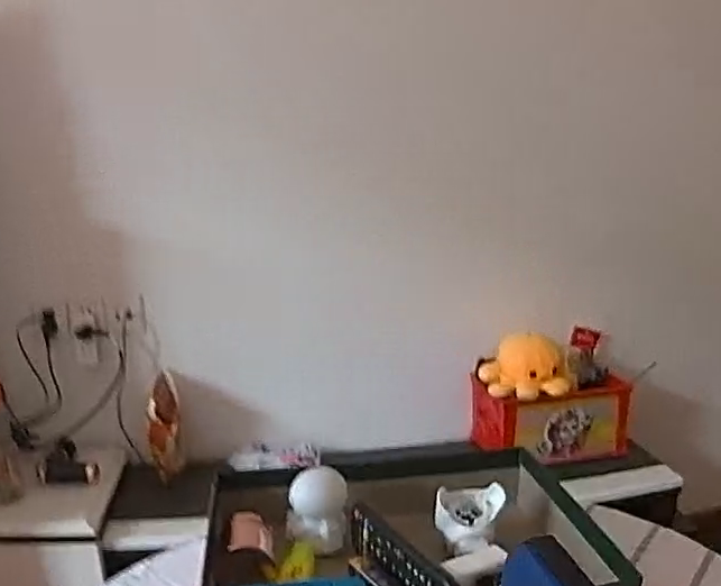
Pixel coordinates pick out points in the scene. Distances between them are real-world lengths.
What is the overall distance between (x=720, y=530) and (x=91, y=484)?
67.99 inches

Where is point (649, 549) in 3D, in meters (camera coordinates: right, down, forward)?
(0.249, 0.202, 0.511)

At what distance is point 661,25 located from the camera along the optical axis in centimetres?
159.1

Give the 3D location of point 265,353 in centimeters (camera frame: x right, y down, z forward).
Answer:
(-20.8, 13.1, 150.1)

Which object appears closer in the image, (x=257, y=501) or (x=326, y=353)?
(x=257, y=501)

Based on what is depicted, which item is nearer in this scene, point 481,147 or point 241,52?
point 241,52

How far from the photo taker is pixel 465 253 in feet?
5.100

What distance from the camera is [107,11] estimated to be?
4.426ft

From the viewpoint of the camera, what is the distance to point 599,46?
1.564 metres

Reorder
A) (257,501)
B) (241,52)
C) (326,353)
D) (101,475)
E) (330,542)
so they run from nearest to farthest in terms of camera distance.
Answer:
(330,542)
(257,501)
(101,475)
(241,52)
(326,353)

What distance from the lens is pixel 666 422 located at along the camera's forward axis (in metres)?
1.717

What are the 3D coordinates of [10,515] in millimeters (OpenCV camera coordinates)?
(-645, 419, 1127)

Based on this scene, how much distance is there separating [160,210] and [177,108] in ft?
0.735

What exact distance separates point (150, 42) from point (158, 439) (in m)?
0.854

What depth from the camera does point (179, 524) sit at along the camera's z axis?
3.954ft

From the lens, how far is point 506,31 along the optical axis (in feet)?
4.976

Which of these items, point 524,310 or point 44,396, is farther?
point 524,310

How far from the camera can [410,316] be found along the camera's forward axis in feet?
5.083

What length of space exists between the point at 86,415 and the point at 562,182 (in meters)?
1.219

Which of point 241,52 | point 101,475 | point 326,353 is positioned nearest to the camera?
point 101,475

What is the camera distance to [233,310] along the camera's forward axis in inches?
58.11

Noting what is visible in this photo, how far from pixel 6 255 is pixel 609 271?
1.408 m

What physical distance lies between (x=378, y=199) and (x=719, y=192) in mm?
951
